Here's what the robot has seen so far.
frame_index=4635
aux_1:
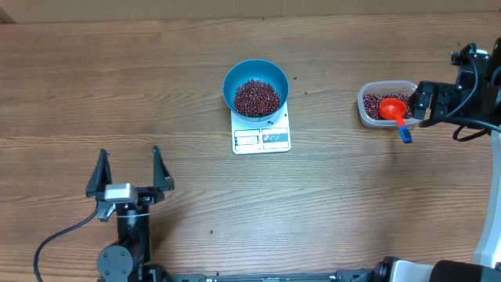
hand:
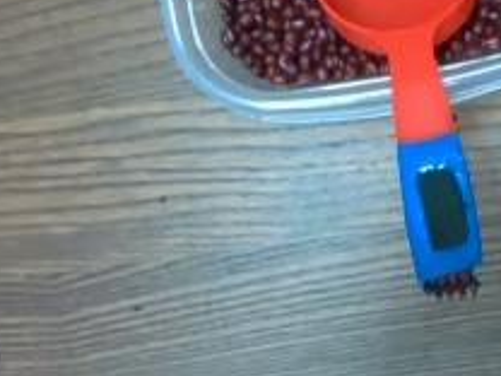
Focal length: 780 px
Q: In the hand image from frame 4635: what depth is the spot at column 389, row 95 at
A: 275 mm.
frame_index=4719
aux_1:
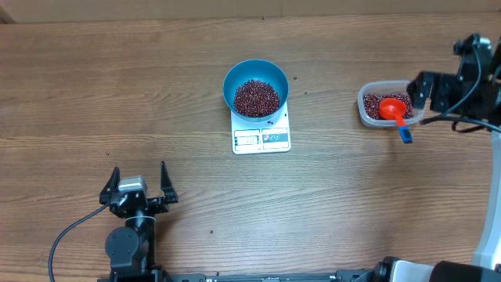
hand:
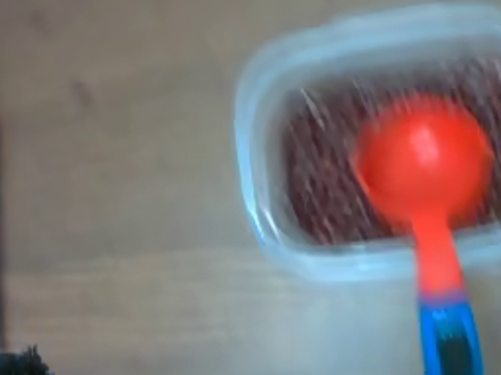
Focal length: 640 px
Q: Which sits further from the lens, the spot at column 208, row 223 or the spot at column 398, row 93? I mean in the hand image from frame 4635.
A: The spot at column 208, row 223.
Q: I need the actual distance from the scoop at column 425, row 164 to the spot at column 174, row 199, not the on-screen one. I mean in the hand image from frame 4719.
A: 164 mm.
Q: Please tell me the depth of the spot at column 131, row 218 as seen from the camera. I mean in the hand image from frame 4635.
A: 376 mm.
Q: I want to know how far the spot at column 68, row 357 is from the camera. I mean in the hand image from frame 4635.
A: 389 mm.
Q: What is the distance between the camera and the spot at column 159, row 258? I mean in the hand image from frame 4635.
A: 374 mm.
